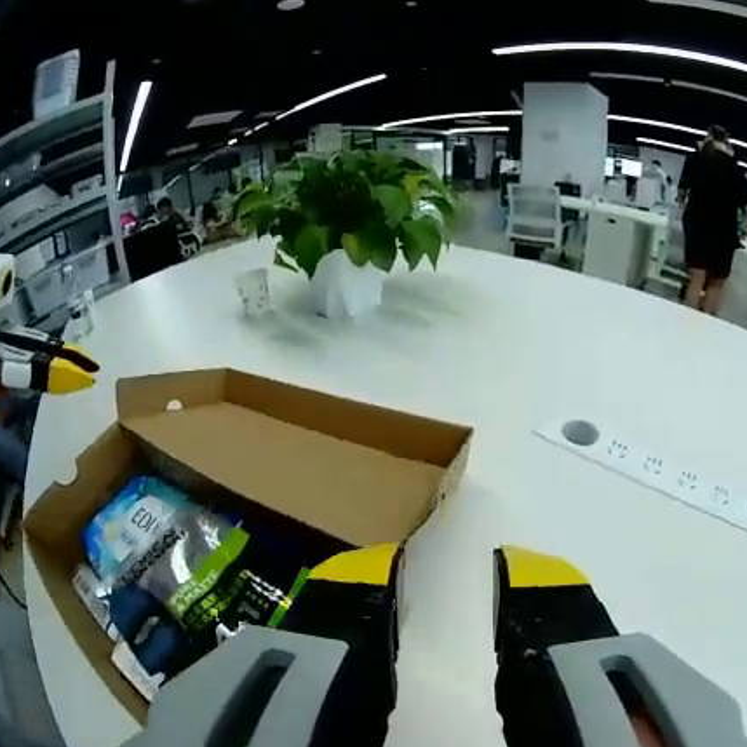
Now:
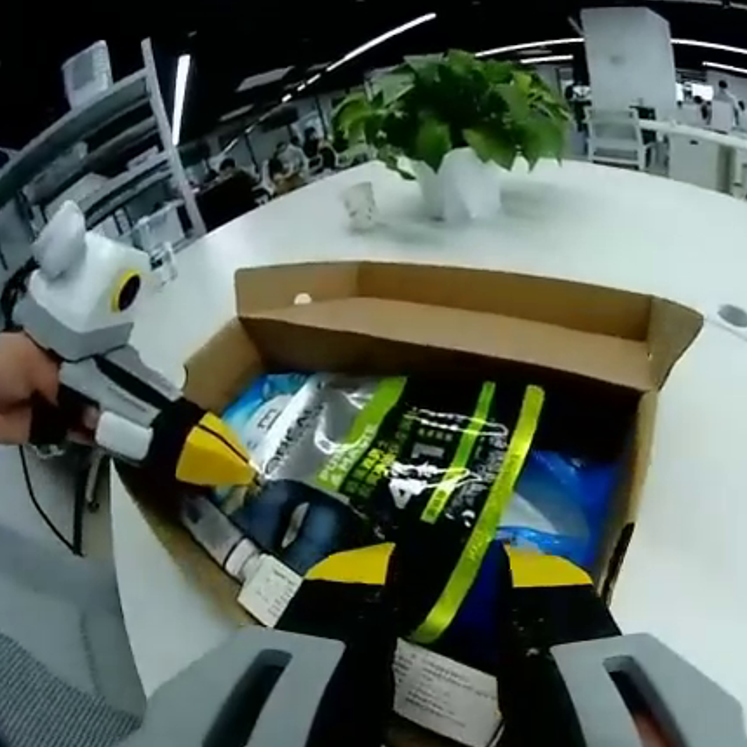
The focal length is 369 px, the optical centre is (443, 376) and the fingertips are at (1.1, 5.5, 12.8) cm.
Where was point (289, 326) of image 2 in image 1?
[154, 444]
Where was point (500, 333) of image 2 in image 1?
[329, 466]
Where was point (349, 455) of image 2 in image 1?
[193, 591]
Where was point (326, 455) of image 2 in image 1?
[177, 583]
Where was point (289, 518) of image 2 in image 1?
[143, 623]
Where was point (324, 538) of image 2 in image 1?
[164, 650]
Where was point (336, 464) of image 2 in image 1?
[183, 595]
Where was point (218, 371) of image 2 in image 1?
[102, 469]
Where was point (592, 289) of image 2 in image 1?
[421, 419]
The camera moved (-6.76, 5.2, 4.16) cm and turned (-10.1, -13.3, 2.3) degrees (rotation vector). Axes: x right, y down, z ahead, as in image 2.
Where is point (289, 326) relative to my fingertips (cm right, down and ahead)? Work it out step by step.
Match in image 1: (154, 444)
Lens distortion: too large to triangulate
Estimated depth ~ 23.3 cm
Right of the camera ~ -10.4 cm
Down from the camera ~ -3.4 cm
Offset = (right, down, depth) - fingertips = (-10.4, -3.4, 23.3) - (1.1, 5.5, 12.8) = (-11.5, -8.9, 10.5) cm
Between the fingers? no
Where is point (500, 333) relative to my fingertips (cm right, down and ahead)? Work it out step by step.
Match in image 1: (329, 466)
Lens distortion: too large to triangulate
Estimated depth ~ 23.9 cm
Right of the camera = (x - centre x) * depth / focal length = (500 - 443) * 23.9 / 369 = 3.7 cm
Down from the camera = (y - centre y) * depth / focal length = (333 - 376) * 23.9 / 369 = -2.8 cm
Offset = (right, down, depth) - fingertips = (3.7, -2.8, 23.9) - (1.1, 5.5, 12.8) = (2.6, -8.3, 11.1) cm
Between the fingers? no
